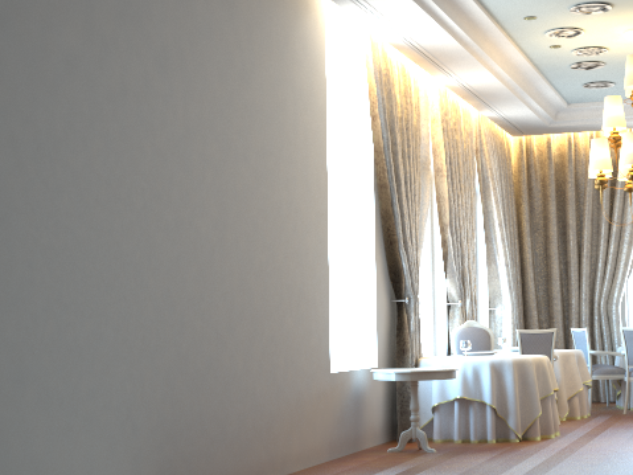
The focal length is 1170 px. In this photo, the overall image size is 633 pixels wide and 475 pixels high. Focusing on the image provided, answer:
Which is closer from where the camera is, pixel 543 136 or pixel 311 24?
pixel 311 24

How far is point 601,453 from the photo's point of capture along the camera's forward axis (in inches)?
414

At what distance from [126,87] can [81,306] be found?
1.45 m

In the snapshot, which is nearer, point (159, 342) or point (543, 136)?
point (159, 342)

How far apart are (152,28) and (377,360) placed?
519 cm

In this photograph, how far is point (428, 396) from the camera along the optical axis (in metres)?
12.1

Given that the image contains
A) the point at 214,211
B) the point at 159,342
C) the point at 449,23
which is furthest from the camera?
the point at 449,23

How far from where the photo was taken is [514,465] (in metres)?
9.79

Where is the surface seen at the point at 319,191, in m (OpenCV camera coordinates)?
(0.03, -0.42, 10.51)

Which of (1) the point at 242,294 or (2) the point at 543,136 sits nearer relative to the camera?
(1) the point at 242,294

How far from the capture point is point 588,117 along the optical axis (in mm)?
16810

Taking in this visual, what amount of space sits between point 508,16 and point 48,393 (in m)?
7.14

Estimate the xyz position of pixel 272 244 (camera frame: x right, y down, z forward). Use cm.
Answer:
(-35, 5, 947)

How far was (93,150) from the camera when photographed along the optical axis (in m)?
6.98

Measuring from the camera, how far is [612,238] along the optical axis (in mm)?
17273

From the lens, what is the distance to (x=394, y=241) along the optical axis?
1216cm

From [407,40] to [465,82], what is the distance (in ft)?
7.44

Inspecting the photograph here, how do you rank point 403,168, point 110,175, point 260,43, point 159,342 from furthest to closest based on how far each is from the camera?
point 403,168
point 260,43
point 159,342
point 110,175

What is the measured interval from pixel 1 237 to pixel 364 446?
19.6ft

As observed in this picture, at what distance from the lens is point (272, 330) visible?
9.40 metres

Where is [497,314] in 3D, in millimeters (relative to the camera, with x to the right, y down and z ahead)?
(2612, 1104, 16841)

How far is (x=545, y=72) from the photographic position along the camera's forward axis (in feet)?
47.8

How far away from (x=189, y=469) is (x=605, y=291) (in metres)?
10.6
